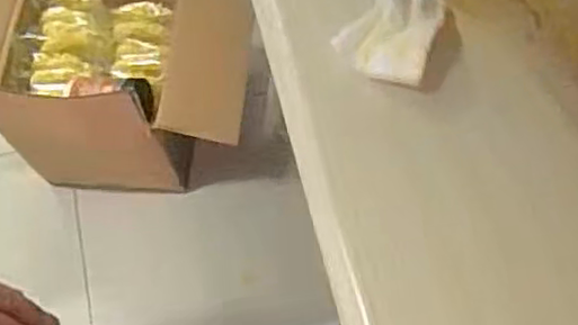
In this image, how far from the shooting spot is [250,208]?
112.9 cm

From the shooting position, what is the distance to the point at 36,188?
115.3 cm

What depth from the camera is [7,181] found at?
115.0cm

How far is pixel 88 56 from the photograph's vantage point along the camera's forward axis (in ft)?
3.296

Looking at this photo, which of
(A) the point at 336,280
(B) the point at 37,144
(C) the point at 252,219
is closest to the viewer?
(A) the point at 336,280

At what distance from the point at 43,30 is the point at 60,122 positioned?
0.659 ft

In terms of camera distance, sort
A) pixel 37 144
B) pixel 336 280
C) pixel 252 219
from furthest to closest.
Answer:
pixel 252 219 > pixel 37 144 > pixel 336 280

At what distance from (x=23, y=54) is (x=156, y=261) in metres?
0.383

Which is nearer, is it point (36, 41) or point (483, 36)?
point (483, 36)

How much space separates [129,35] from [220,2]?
200 millimetres

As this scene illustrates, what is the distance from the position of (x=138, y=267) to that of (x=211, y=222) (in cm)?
14.1

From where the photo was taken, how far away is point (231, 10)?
1.161 m

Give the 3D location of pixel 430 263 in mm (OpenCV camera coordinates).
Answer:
(62, 44, 309)

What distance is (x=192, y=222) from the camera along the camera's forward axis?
1.151m

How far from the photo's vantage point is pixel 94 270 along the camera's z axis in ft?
3.824

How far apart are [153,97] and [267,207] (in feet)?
0.854

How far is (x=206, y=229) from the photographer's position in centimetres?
114.8

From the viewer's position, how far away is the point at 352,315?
295 millimetres

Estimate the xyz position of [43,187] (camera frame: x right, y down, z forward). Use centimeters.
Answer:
(-38.7, 3.9, 115.0)

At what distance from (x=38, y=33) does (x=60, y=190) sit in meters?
0.261

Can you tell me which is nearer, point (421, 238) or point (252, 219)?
point (421, 238)

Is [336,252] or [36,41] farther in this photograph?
[36,41]

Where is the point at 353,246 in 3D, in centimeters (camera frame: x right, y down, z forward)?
(2.8, 3.7, 31.2)
